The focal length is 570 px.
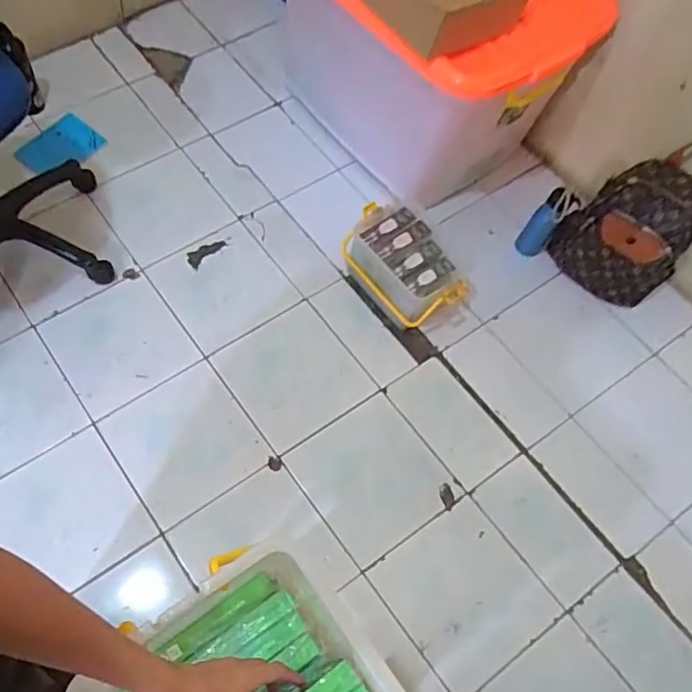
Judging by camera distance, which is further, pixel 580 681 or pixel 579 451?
pixel 579 451

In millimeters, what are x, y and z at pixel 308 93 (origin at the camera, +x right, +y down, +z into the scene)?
(-124, -672, 1619)

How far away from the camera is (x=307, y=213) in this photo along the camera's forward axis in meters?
1.500

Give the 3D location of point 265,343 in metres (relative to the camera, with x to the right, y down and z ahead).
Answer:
(-0.201, -0.001, 1.324)

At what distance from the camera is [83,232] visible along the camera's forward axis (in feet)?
4.291

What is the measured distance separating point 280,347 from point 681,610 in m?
0.976

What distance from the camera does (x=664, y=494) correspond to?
1.348 metres

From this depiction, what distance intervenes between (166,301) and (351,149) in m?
0.646

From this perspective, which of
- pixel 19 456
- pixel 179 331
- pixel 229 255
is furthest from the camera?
pixel 229 255

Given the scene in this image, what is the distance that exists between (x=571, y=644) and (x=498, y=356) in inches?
24.72

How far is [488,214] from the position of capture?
1594 millimetres

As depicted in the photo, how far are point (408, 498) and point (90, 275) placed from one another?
86.2 cm

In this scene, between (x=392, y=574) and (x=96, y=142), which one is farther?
(x=96, y=142)

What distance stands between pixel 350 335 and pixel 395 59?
60.1 centimetres

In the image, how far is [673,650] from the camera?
3.888 feet

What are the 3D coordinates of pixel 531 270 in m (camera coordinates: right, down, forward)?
(0.439, -0.176, 1.560)

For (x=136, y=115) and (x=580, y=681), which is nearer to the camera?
(x=580, y=681)

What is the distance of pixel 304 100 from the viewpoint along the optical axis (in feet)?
5.347

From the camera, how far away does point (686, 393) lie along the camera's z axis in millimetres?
1480

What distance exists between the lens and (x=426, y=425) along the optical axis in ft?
4.357

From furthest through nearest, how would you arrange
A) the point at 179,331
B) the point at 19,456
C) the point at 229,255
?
1. the point at 229,255
2. the point at 179,331
3. the point at 19,456

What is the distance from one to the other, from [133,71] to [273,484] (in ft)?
3.688

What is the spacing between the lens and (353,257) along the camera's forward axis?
138.4 cm
